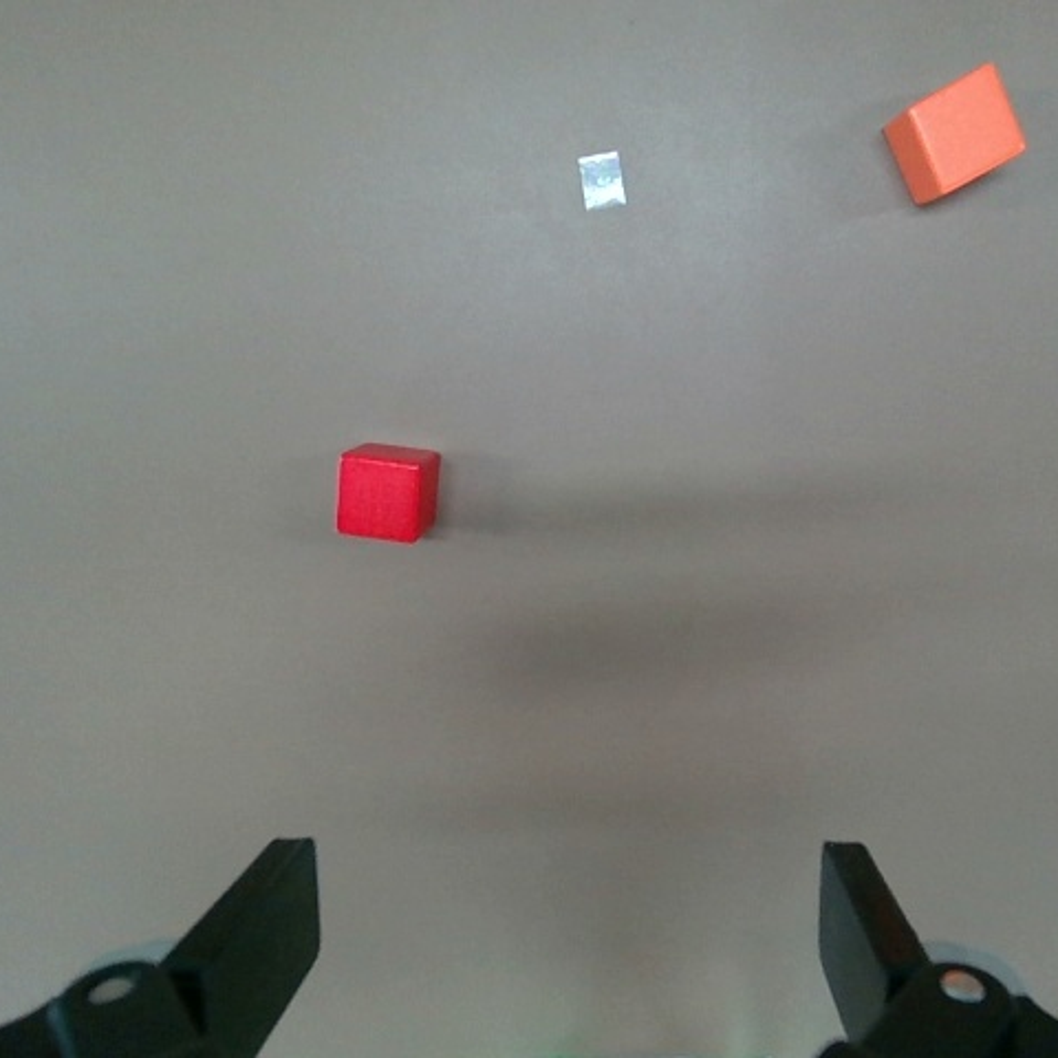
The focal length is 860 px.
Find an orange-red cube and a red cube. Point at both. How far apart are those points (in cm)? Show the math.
Orange-red cube: at (955, 133), depth ≈ 45.0 cm
Red cube: at (391, 490), depth ≈ 50.7 cm
Difference across the image ≈ 36.5 cm
Depth difference = 50.7 - 45.0 = 5.7 cm
Straight-line distance = √(difference across the image² + depth difference²) = √(36.5² + 5.7²) = 36.9 cm
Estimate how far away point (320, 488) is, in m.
0.56
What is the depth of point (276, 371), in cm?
53.6
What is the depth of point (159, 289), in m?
0.52
